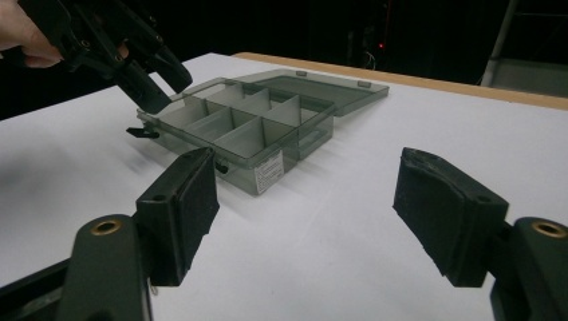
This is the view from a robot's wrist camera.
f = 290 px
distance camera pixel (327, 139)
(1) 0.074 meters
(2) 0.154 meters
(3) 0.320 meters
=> 3
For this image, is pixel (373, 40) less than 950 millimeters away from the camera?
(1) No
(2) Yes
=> 1
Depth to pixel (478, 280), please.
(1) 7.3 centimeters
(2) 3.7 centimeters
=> 1
